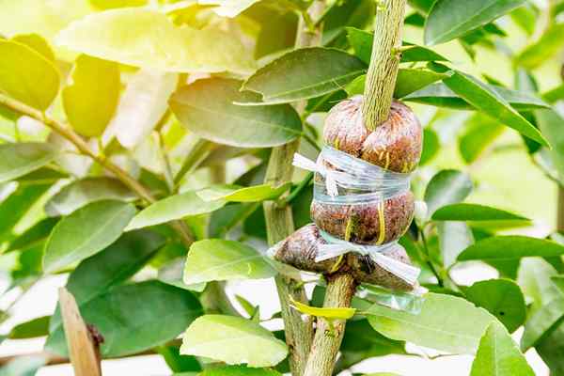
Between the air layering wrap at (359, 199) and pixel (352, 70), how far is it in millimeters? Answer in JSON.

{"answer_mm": 111}

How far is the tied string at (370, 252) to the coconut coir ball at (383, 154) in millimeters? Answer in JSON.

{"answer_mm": 59}

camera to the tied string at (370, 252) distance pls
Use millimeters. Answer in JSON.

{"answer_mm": 666}

